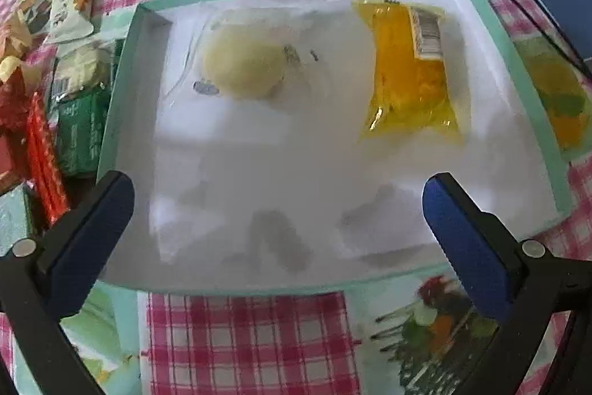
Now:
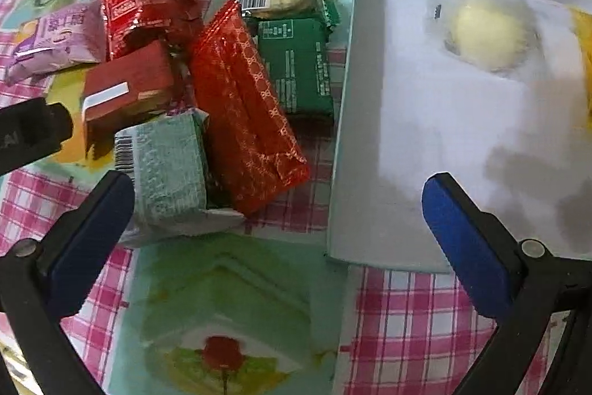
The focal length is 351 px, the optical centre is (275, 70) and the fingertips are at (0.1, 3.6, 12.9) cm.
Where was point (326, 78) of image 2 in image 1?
[96, 143]
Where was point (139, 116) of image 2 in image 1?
[1, 192]
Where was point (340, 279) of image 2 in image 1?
[133, 300]
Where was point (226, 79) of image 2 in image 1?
[36, 158]
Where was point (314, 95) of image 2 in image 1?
[87, 159]
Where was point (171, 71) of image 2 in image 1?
[11, 157]
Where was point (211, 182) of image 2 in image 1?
[36, 233]
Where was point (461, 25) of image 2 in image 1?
[205, 65]
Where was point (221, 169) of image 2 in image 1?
[45, 223]
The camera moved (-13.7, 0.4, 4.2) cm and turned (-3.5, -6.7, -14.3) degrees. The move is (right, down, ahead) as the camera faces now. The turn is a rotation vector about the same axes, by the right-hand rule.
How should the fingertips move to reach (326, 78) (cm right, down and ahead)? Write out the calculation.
Same point in image 1: (96, 143)
Lens distortion: too large to triangulate
Estimated depth ≈ 19.6 cm
Right of the camera = (x − centre x) × depth / focal length = (326 − 275) × 19.6 / 351 = 2.8 cm
Down from the camera = (y − centre y) × depth / focal length = (78 − 70) × 19.6 / 351 = 0.4 cm
Offset = (right, down, depth) − fingertips = (2.8, 0.4, 19.6) − (0.1, 3.6, 12.9) = (2.7, -3.2, 6.7) cm
Is that point where the fingertips would close? no
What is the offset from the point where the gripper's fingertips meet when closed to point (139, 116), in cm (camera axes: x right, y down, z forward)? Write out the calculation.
Same point in image 1: (1, 192)
Lens distortion: too large to triangulate
Estimated depth ≈ 21.0 cm
Right of the camera ≈ -8.6 cm
Down from the camera ≈ 2.9 cm
Offset = (right, down, depth) − fingertips = (-8.6, 2.9, 21.0) − (0.1, 3.6, 12.9) = (-8.7, -0.7, 8.1) cm
Is that point where the fingertips would close? no
